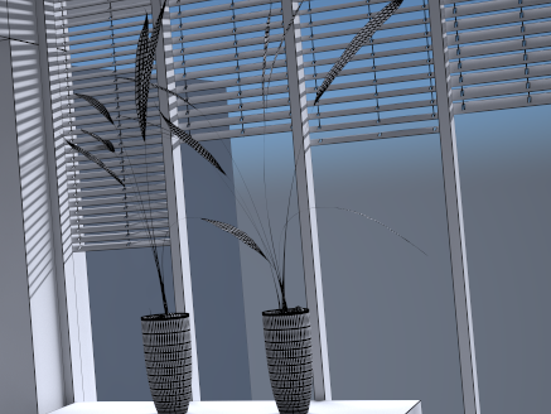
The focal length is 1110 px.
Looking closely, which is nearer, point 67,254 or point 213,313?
point 67,254

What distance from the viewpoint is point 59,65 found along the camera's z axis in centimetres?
550

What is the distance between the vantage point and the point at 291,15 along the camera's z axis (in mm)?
5008

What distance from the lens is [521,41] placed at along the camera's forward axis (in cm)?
484

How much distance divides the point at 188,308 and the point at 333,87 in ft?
4.04

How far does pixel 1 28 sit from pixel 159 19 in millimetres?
879

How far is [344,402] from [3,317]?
5.42ft

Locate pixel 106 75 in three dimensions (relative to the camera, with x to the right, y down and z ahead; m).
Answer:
(-0.84, -0.65, 5.43)

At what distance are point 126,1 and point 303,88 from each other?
167cm

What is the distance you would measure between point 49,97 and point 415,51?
1789 millimetres

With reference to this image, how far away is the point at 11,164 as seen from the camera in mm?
5183

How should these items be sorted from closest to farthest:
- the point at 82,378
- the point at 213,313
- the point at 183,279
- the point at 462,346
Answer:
the point at 462,346, the point at 183,279, the point at 82,378, the point at 213,313

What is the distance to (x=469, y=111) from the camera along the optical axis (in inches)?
193

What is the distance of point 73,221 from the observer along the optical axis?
552 centimetres

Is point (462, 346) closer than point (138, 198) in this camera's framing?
Yes

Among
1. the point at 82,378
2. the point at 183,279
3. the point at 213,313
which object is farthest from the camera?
the point at 213,313

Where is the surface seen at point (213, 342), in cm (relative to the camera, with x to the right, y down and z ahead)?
(-97, 210, 1728)

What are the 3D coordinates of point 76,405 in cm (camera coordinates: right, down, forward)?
(-95, 95, 528)

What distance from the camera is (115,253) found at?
50.0ft

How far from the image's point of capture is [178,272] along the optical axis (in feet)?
17.1

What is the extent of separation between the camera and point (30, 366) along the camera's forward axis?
5.17 m

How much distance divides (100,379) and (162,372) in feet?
33.5
